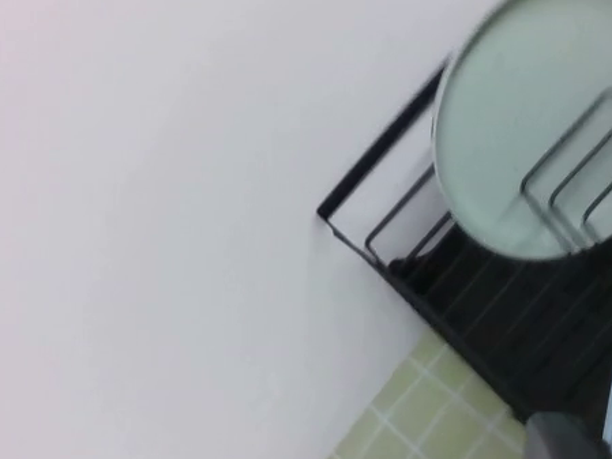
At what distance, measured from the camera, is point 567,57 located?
21.63 inches

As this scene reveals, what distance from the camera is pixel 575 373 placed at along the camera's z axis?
53.7 cm

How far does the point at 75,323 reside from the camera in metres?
0.58

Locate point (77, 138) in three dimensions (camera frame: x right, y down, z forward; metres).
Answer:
(-0.149, -0.059, 0.542)

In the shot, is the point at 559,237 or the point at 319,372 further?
the point at 319,372

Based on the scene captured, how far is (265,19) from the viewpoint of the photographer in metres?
0.57

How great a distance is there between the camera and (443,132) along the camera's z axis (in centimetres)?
53.4

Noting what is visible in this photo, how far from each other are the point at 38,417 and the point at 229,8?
1.043 ft

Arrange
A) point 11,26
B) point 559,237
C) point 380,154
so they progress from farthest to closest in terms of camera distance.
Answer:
point 380,154 > point 559,237 > point 11,26

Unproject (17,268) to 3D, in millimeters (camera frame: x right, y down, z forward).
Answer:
(-193, 27, 551)

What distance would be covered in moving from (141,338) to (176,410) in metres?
0.07

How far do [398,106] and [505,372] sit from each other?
217 millimetres

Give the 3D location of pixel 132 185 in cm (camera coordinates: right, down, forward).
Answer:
(-11.9, -3.0, 56.9)

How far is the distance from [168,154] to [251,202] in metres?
0.07

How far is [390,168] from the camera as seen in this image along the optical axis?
2.172 feet

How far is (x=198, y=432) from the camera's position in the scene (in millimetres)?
658

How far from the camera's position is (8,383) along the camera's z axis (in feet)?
1.88

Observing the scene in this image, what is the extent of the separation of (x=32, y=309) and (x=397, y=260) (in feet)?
0.97

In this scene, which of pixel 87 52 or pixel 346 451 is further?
pixel 346 451

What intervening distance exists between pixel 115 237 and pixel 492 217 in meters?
0.26

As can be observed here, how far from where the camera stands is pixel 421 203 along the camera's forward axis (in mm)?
686

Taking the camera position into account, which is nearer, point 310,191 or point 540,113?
point 540,113

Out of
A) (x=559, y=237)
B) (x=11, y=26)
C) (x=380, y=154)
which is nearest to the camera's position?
(x=11, y=26)
